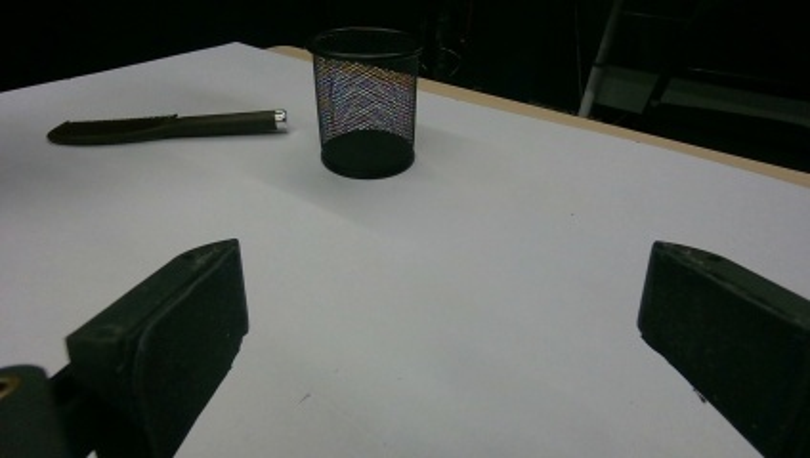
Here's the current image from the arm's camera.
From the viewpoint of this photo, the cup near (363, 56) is 27.8 cm away.
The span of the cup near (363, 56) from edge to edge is 7.5 cm.
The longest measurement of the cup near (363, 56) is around 12.5 cm.
